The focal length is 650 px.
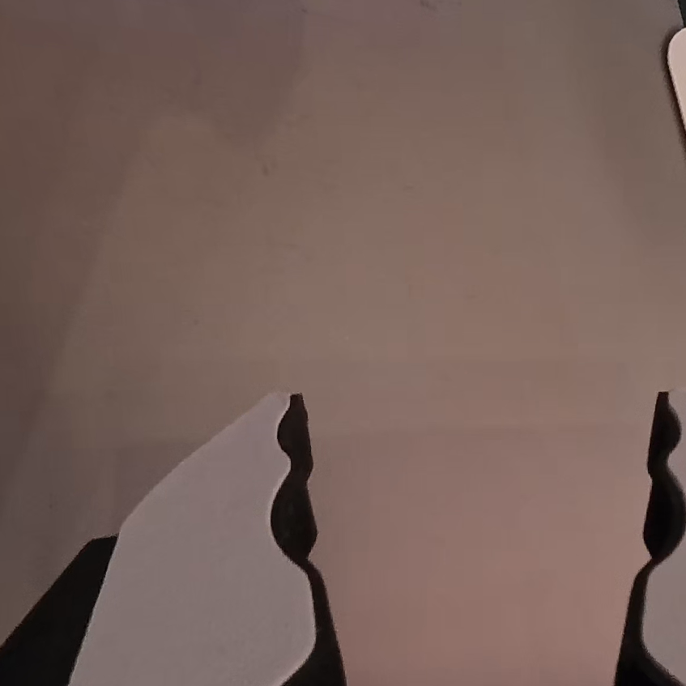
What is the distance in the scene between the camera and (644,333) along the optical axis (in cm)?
34.8

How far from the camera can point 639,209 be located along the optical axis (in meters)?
0.371

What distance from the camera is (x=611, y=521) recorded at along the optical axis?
0.312 meters

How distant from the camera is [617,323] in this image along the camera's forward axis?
0.347 metres

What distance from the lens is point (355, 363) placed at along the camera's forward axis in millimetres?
317

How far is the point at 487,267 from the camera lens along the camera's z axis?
34.4cm
